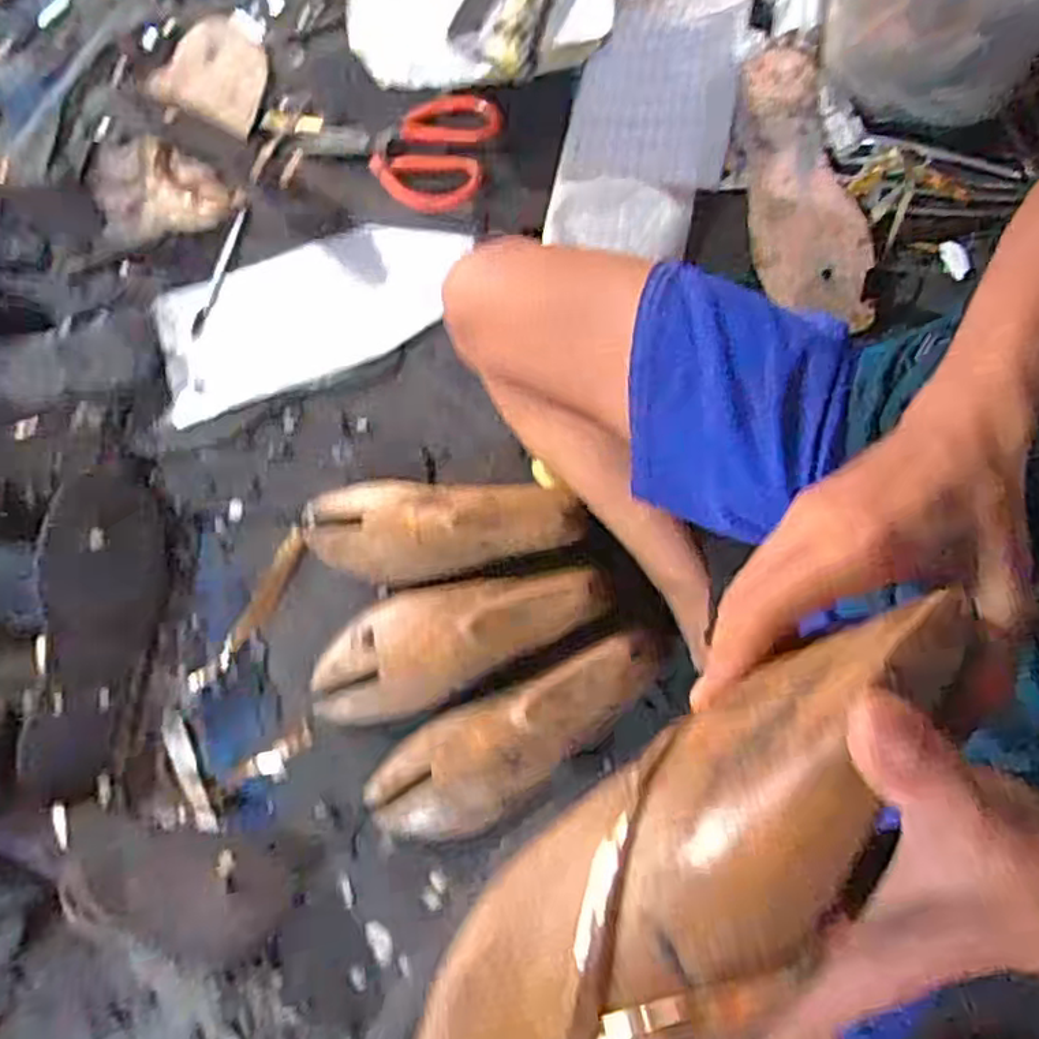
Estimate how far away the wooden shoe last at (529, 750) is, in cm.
58.3
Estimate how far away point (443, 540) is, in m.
0.585
